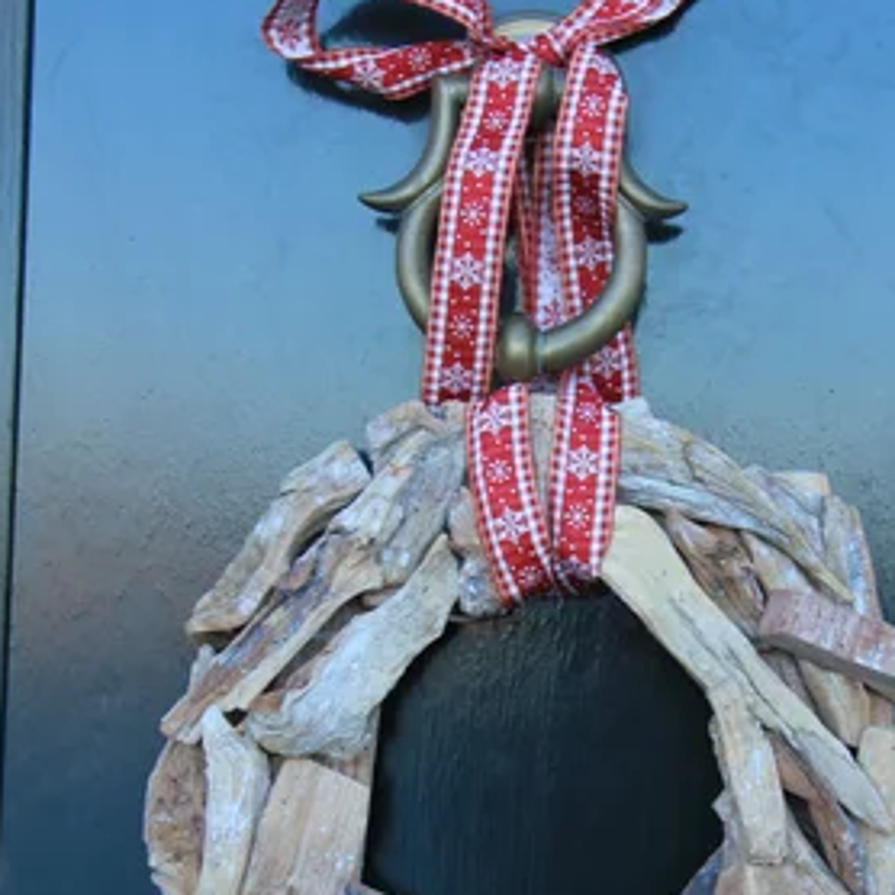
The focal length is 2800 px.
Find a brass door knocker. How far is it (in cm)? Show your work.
Pixel: (516, 326)
Opposite edges: (433, 88), (597, 349)
Span in pixels = √((597 - 433)² + (349 - 88)²) = 308 px
True span ≈ 12.1 cm
Depth = focal length · true span / span in pixels = 2800 · 12.1 / 308 = 110.0 cm
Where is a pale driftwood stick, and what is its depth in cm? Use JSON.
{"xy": [886, 880], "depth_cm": 108.1}
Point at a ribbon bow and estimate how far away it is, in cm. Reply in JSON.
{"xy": [536, 197], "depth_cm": 114.0}
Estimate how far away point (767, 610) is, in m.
1.07
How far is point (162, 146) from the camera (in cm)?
116.5
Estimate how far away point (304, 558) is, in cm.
108.3
